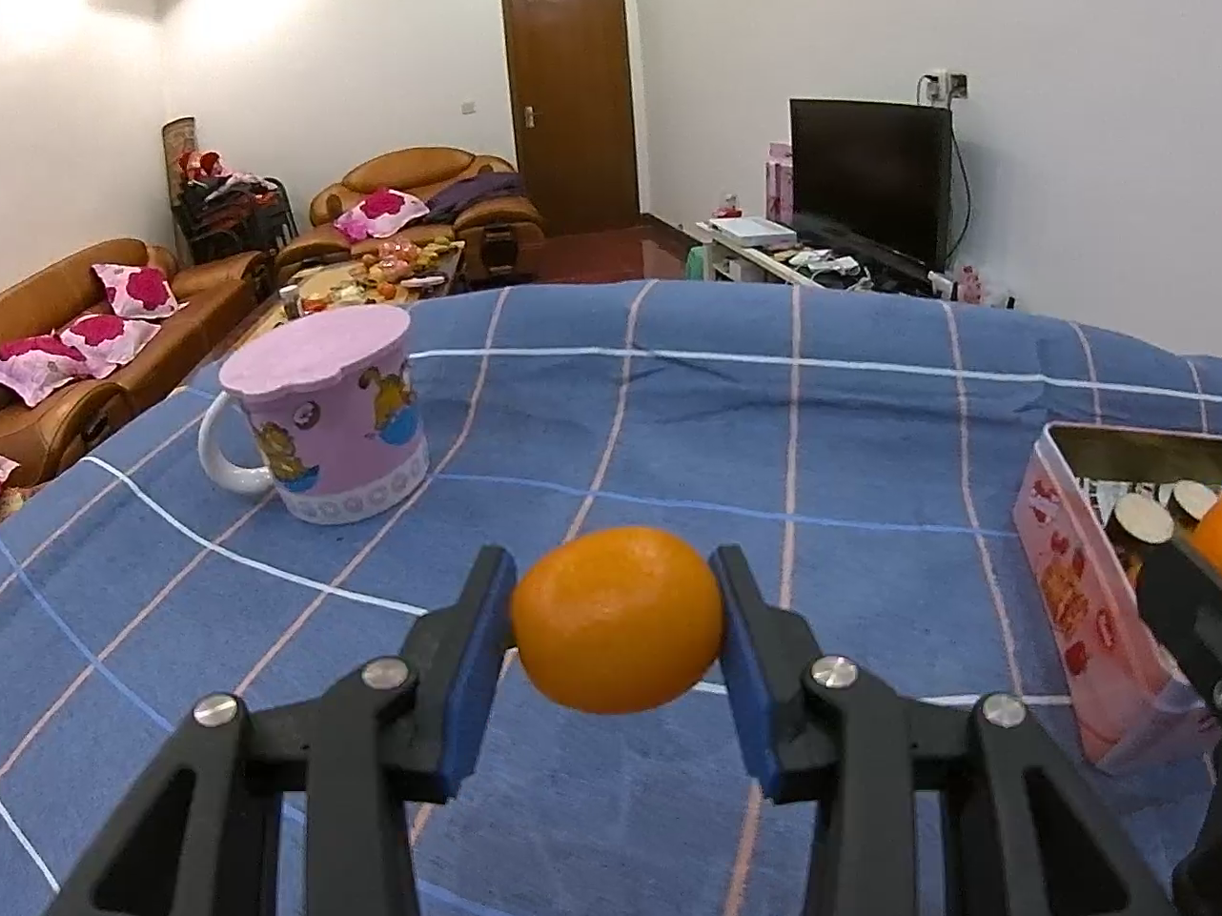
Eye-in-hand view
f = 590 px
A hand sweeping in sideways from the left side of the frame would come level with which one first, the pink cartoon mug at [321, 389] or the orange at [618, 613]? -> The pink cartoon mug
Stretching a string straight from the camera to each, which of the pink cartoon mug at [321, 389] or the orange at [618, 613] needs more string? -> The pink cartoon mug
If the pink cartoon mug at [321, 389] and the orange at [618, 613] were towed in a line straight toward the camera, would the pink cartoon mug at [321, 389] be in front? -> No
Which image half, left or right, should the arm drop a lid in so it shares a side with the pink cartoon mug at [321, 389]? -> Left
